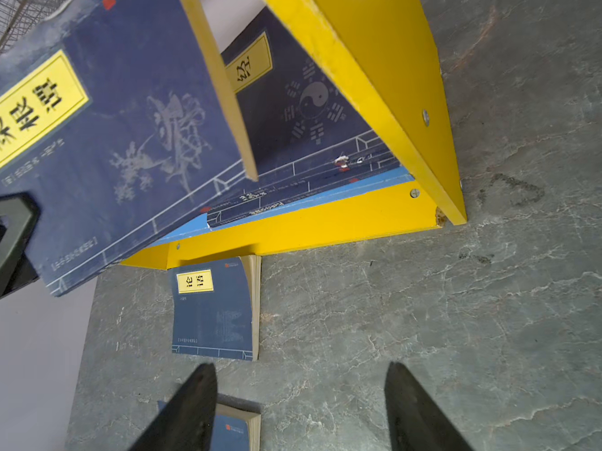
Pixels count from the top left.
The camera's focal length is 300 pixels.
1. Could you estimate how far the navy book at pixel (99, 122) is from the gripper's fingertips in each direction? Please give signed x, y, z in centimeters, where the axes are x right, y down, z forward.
(-11.3, -9.8, 7.6)
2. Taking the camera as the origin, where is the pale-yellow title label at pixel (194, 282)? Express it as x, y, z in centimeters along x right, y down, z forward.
(-16.5, 10.8, 48.5)
